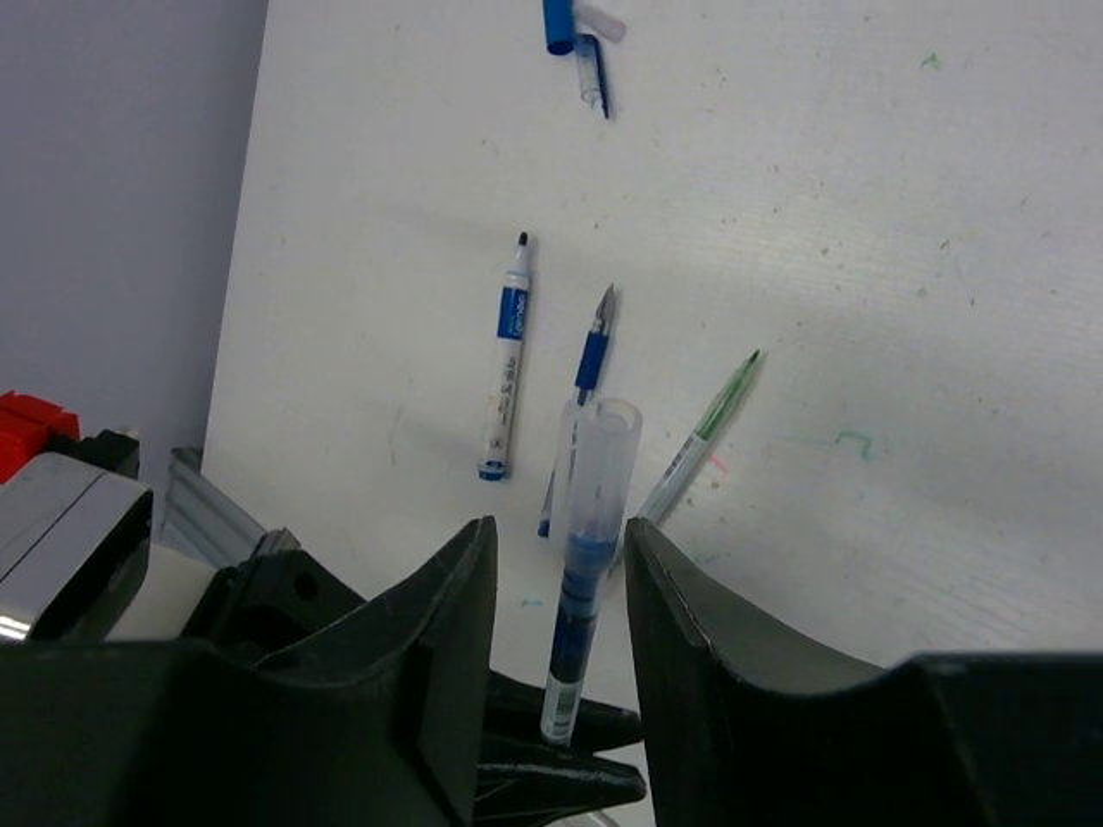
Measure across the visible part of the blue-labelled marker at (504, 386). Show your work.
Actual span ≈ 13.7 cm
Endpoints: (493, 479), (523, 231)
Span in pixels = √((523 - 493)² + (479 - 231)²) = 250 px
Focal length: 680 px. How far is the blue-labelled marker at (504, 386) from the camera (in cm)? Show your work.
Distance = focal length × actual span / span in pixels = 680 × 13.7 / 250 = 37.3 cm
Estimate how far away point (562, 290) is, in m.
0.362
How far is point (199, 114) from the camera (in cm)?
56.5
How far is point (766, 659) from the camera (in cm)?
7.6
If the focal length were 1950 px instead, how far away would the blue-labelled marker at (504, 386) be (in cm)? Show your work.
Distance = focal length × actual span / span in pixels = 1950 × 13.7 / 250 = 106.9 cm
